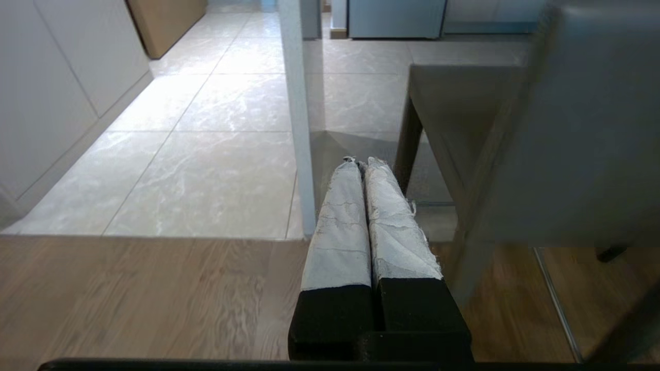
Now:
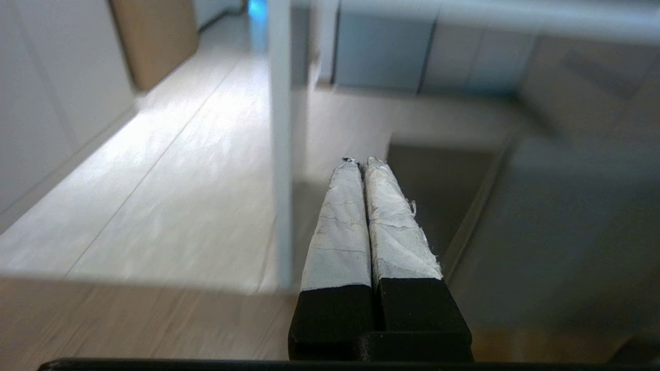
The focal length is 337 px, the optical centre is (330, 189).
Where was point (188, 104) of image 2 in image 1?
[203, 64]
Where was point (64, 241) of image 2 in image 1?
[98, 202]
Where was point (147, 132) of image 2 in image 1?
[165, 95]
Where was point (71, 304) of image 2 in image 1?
[111, 259]
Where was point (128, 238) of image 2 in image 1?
[156, 197]
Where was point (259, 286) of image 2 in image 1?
[286, 233]
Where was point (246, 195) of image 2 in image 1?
[267, 149]
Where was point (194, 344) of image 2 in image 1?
[228, 290]
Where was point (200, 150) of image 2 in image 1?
[218, 109]
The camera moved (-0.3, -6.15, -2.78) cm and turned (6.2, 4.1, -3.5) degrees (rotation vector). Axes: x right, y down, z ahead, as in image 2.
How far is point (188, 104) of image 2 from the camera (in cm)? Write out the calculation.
Same point in image 1: (203, 64)
Lens distortion: small
Without the rotation = (203, 64) rotated by (-6.2, -4.1, 3.5) degrees = (187, 93)
Parallax in y = 93 - 104 = -11 px
Pixels from centre = 93 - 189 = -96 px
Depth = (focal length * move down - pixels from centre * move ahead) / parallax = (337 * (-6.15) - (-96) * (-2.78)) / (-11) = (-2072.55 - 266.88) / (-11) = -2339.43 / (-11) = 212.7 cm
